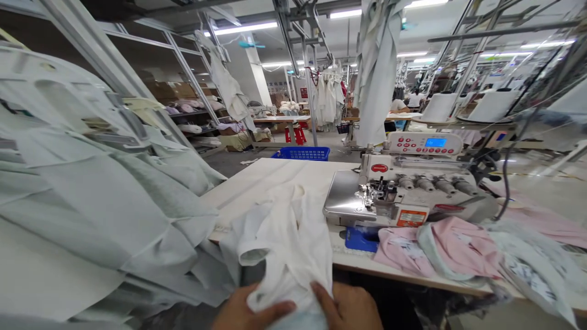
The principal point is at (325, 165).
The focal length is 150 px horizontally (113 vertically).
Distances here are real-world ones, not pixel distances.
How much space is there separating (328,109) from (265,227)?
2645mm

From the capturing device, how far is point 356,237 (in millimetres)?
352

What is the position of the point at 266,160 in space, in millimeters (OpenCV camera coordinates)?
(-319, -36, 793)

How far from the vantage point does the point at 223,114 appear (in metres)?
3.892

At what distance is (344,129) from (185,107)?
3364 millimetres

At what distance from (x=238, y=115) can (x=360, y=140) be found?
1.437 metres

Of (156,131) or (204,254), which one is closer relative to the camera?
(204,254)

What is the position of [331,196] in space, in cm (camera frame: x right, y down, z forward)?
(1.7, 10.5, 37.0)

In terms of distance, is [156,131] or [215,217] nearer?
[215,217]

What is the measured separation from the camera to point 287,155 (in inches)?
88.58

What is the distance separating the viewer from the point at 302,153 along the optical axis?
2277mm

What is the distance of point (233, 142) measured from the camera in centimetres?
292.2

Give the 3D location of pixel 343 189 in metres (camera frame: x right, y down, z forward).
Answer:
(0.050, 0.086, 0.388)

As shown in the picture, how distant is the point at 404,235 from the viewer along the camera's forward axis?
332mm

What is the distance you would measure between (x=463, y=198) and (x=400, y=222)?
148mm

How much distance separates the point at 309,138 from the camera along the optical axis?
3645mm

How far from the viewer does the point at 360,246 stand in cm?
33.4

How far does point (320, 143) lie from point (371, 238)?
304.1 cm

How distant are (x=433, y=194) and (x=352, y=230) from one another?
0.728 feet

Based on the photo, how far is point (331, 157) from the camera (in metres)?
2.839
